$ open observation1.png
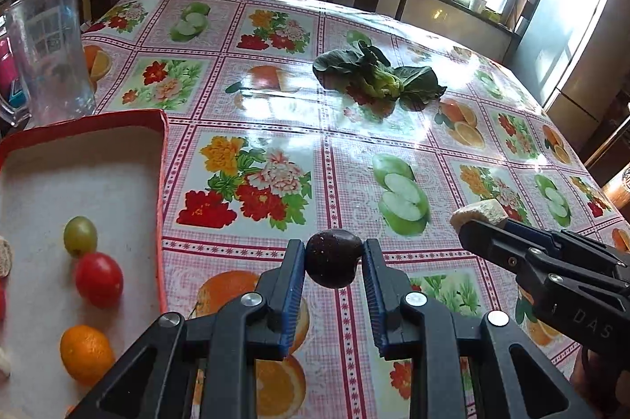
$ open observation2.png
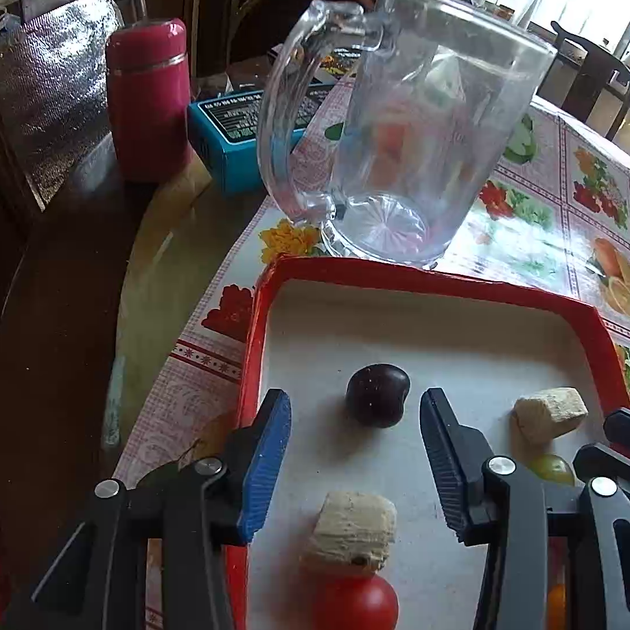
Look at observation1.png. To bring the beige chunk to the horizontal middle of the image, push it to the left.
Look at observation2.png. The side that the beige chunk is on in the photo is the right.
